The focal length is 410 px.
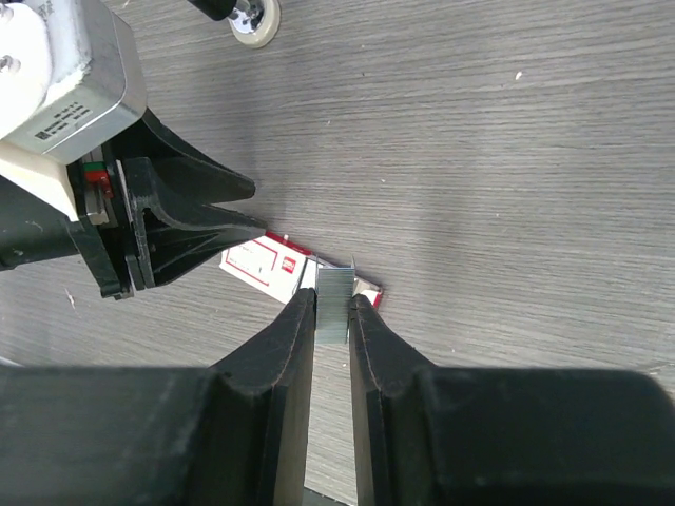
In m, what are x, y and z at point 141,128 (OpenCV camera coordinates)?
(-0.096, -0.060, 0.199)

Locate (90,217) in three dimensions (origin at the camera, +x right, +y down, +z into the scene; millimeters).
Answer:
(-98, -14, 161)

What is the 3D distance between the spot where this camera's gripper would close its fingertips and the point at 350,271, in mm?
19

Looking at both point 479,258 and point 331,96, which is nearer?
point 479,258

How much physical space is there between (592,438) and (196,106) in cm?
33.5

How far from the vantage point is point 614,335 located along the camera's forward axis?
209 mm

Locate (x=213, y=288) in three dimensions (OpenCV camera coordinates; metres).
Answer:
(-0.100, 0.029, 0.329)

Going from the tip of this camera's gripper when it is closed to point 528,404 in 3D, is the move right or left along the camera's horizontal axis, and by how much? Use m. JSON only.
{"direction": "right", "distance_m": 0.018}

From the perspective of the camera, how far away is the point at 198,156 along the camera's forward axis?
0.784 ft

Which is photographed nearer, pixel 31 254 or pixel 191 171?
pixel 31 254

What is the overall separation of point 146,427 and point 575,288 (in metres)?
0.230

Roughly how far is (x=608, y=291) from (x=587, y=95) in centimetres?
9.8

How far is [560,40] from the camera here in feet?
0.667

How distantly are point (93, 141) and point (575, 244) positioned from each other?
22.1 cm

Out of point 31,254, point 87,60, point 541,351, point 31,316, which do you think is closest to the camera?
point 87,60

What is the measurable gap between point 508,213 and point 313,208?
123 mm

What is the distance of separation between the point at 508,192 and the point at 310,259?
128mm

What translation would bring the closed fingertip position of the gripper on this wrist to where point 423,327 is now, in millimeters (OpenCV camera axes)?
(55, 28, 105)

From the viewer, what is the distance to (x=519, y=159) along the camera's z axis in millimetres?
218

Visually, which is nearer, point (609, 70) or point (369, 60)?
point (609, 70)

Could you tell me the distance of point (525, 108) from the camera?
0.214 meters

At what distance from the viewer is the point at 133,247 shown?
201 millimetres

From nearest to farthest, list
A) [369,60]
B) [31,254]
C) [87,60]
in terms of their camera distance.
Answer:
1. [87,60]
2. [31,254]
3. [369,60]

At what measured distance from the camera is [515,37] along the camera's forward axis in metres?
0.212

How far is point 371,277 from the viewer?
0.873ft

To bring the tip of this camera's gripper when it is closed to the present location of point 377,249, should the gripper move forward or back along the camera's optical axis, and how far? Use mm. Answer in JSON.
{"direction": "forward", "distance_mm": 113}

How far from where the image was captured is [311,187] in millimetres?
277
